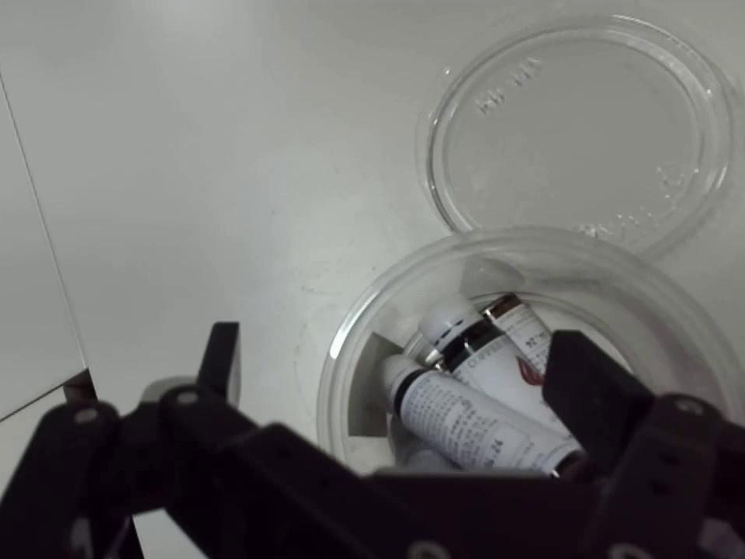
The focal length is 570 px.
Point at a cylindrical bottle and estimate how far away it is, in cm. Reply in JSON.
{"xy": [481, 433], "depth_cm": 17.8}
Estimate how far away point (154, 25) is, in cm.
35.1
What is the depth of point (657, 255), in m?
0.227
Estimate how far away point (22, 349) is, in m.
0.342
